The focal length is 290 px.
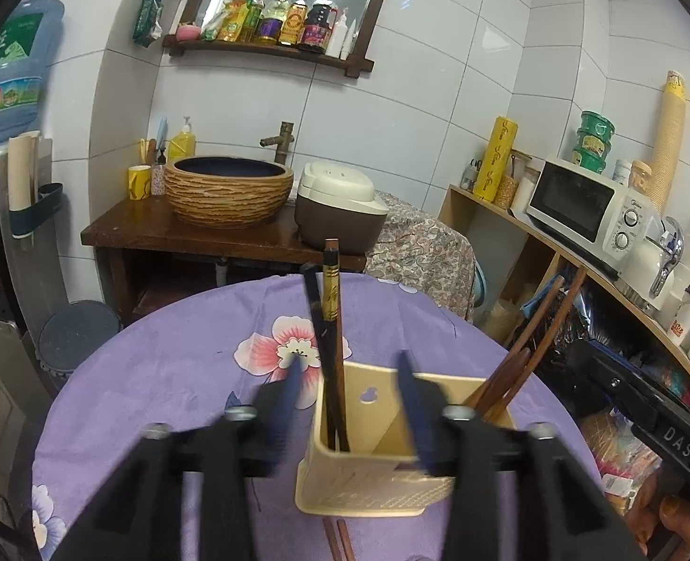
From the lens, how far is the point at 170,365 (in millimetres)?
304

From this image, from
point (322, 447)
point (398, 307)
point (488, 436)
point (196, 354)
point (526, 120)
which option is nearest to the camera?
point (488, 436)

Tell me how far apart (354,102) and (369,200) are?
0.549m

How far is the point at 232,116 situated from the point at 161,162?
0.980 ft

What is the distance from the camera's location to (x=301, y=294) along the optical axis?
0.491m

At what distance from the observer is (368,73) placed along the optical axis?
88.3 centimetres

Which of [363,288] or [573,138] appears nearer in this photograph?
[363,288]

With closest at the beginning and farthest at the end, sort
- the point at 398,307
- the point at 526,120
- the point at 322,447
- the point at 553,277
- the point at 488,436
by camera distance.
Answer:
1. the point at 488,436
2. the point at 322,447
3. the point at 398,307
4. the point at 553,277
5. the point at 526,120

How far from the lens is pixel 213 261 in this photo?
1.003 meters

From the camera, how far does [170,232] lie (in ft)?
2.030

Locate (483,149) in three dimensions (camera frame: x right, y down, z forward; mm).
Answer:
(639, -609, 1131)

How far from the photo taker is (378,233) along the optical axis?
74.0cm

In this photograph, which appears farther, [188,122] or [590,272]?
[188,122]

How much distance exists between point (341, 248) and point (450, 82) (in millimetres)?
899

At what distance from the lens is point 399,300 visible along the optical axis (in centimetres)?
55.0

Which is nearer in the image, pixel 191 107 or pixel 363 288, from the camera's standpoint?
pixel 363 288

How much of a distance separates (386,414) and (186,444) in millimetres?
176

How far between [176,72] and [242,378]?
1.069 meters

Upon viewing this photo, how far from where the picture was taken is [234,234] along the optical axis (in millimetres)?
682

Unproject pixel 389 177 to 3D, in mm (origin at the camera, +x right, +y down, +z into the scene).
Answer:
(180, -423, 1131)

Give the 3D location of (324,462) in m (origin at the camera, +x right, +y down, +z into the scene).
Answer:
(-0.012, 0.099, 0.135)

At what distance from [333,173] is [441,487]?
654 millimetres

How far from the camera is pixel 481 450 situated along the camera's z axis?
0.058 metres
